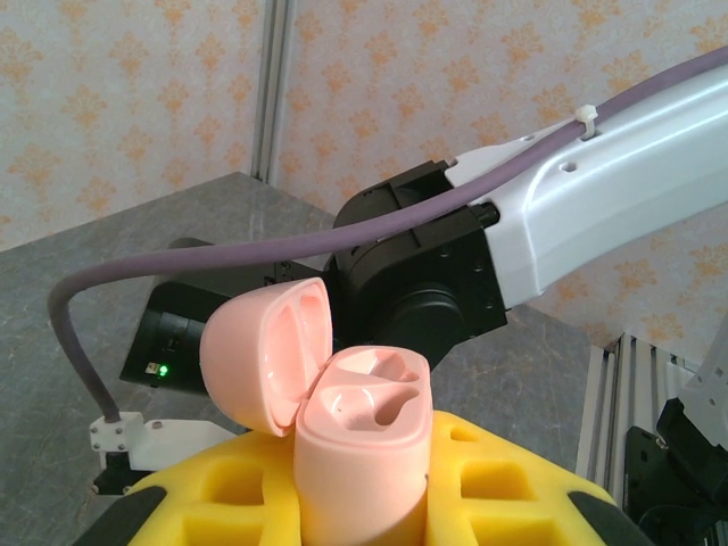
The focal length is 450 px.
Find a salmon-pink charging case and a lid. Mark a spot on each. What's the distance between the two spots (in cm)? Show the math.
Salmon-pink charging case: at (357, 406), depth ≈ 7.3 cm
Lid: at (266, 341), depth ≈ 6.3 cm
Gap across the image ≈ 1.8 cm
Depth gap = 7.3 - 6.3 = 1.0 cm
Total distance = √(gap across the image² + depth gap²) = √(1.8² + 1.0²) = 2.1 cm
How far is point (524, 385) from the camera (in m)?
0.561
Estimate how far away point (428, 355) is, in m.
0.183
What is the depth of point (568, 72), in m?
0.609
